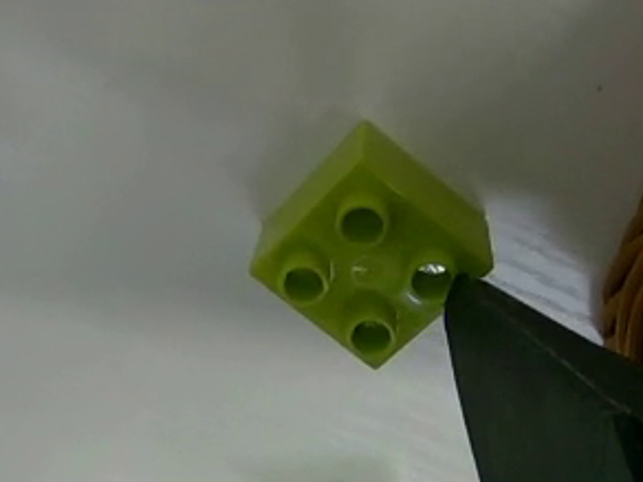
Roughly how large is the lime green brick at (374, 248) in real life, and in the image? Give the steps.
Actual span ≈ 3.5 cm
Endpoints: (315, 322), (432, 176)
Span in the image = √((432 − 315)² + (322 − 176)²) = 187 px
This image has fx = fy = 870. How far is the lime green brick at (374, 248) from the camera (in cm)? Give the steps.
Distance from the camera = focal length × actual span / span in the image = 870 × 3.5 / 187 = 16.3 cm
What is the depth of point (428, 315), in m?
0.158
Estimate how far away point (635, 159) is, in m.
0.155
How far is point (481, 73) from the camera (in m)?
0.153
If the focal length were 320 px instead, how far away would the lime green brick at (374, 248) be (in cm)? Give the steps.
Distance from the camera = focal length × actual span / span in the image = 320 × 3.5 / 187 = 6.0 cm
